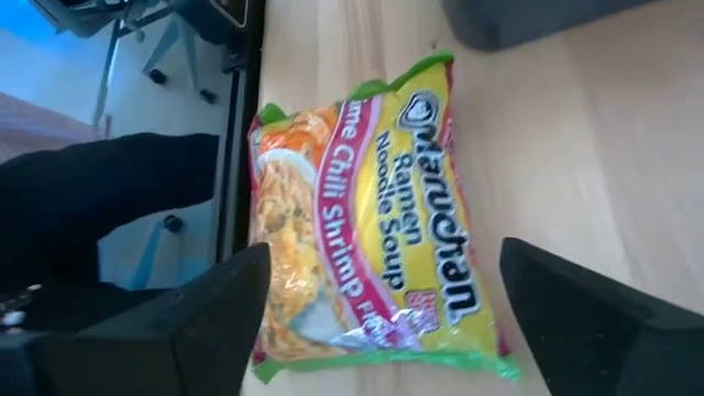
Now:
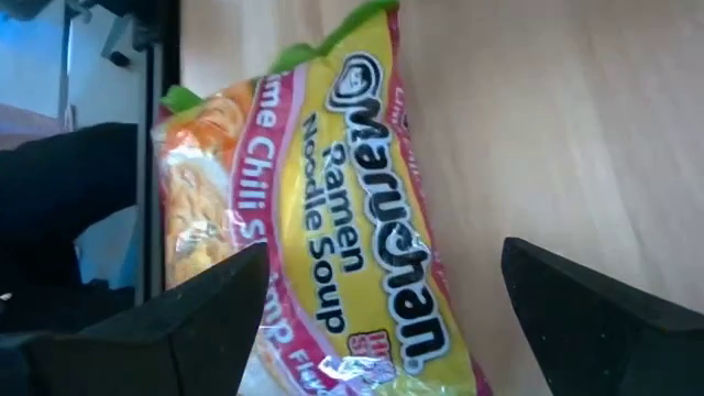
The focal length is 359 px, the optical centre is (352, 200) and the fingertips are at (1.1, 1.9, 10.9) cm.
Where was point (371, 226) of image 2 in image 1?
[428, 213]
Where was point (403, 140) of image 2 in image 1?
[451, 156]
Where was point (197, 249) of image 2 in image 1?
[285, 225]
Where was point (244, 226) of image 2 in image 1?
[326, 210]
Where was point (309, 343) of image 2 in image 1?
[375, 297]
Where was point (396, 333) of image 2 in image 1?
[442, 292]
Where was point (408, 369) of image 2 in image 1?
[449, 320]
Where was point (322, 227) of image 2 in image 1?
[391, 211]
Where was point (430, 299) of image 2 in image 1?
[468, 270]
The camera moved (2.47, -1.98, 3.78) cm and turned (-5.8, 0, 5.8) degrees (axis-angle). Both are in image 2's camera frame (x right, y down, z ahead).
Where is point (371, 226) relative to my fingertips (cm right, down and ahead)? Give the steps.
Same point in image 1: (428, 213)
Lens distortion: small
Corrected for the turn = (428, 213) rotated by (5.8, 0, -5.8) degrees = (427, 169)
Parallax in y = 169 - 226 = -57 px
Pixels from centre = 169 - 200 = -31 px
Depth = (focal length × move down - pixels from centre × move ahead) / parallax = (359 × (-1.98) - (-31) × 3.78) / (-57) = (-710.82 - (-117.18)) / (-57) = -593.64 / (-57) = 10.4 cm
Right of the camera = (x - centre x) × depth / focal length = (371 - 352) × 10.4 / 359 = 0.6 cm
Down from the camera = (y - centre y) × depth / focal length = (226 - 200) × 10.4 / 359 = 0.8 cm
From the fingertips = (right, down, depth) - fingertips = (0.6, 0.8, 10.4) - (1.1, 1.9, 10.9) = (-0.5, -1.1, -0.5) cm
Is that point where the fingertips would close? maybe
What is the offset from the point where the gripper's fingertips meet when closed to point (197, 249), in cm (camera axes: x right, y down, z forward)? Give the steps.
Same point in image 1: (285, 225)
Lens distortion: small
Corrected for the turn = (285, 225) rotated by (5.8, 0, -5.8) degrees = (286, 195)
Parallax in x = 286 - 197 = 89 px
Pixels from centre = 286 - 352 = -66 px
Depth = (focal length × move right - pixels from centre × move ahead) / parallax = (359 × 2.47 - (-66) × 3.78) / 89 = (886.73 - (-249.48)) / 89 = 1136.21 / 89 = 12.8 cm
Right of the camera = (x - centre x) × depth / focal length = (197 - 352) × 12.8 / 359 = -5.5 cm
Down from the camera = (y - centre y) × depth / focal length = (249 - 200) × 12.8 / 359 = 1.7 cm
From the fingertips = (right, down, depth) - fingertips = (-5.5, 1.7, 12.8) - (1.1, 1.9, 10.9) = (-6.6, -0.2, 1.9) cm
Is that point where the fingertips would close? no
